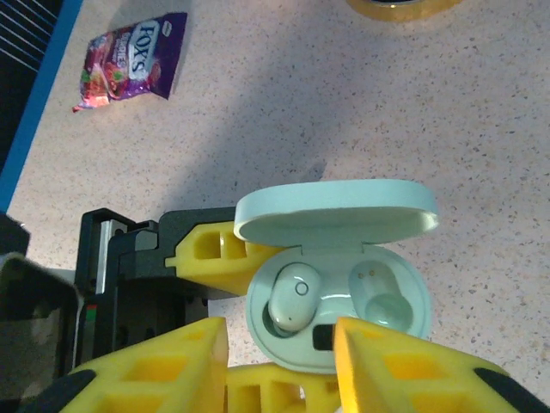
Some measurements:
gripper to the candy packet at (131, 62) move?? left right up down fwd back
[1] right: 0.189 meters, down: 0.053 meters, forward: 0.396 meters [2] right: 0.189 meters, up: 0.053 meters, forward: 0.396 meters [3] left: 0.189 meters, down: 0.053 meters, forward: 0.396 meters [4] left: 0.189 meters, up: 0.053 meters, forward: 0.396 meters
[4] left: 0.189 meters, up: 0.053 meters, forward: 0.396 meters
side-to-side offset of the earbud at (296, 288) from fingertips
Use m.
right: 0.005 meters
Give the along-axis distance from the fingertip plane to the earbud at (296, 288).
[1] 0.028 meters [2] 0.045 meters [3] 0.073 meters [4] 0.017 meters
[4] 0.017 meters
